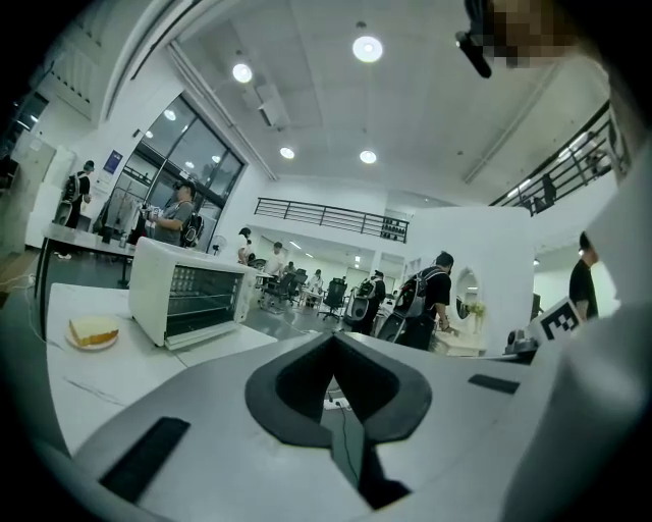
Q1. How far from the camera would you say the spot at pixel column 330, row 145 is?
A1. 413.0 cm

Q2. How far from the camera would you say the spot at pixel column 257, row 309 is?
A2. 302.9 cm

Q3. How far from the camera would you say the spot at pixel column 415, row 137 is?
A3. 322.7 cm

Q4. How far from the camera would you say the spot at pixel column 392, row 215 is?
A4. 489.6 cm

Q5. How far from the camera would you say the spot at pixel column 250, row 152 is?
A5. 440.4 cm

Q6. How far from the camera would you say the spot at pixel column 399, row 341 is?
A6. 120.2 cm

